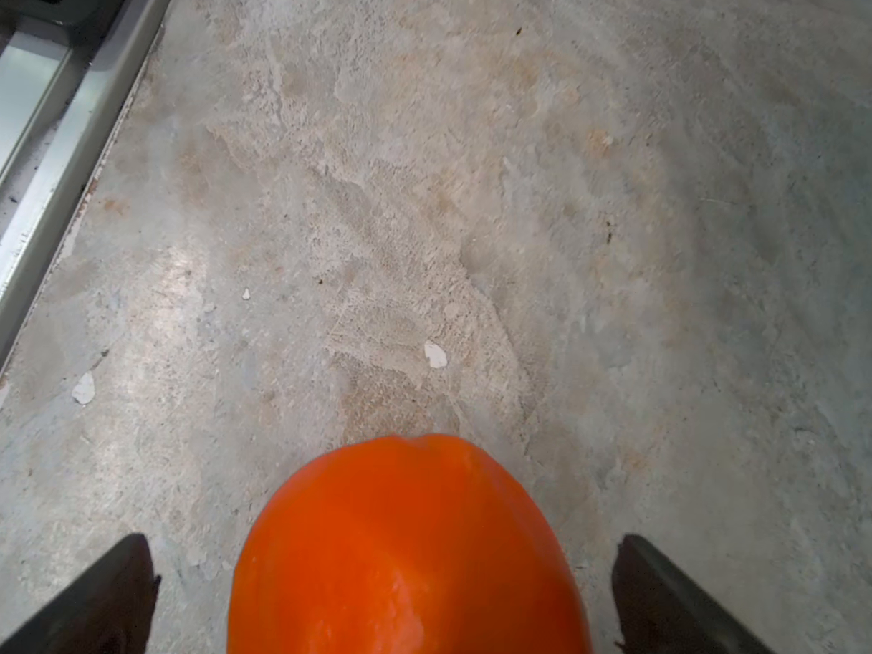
Input: How far must I translate sideways so my jaws align with the bare orange near (407, 587)?
Output: 5 mm to the right
Input: Camera distance of the bare orange near (407, 587)?
Output: Approx. 75 mm
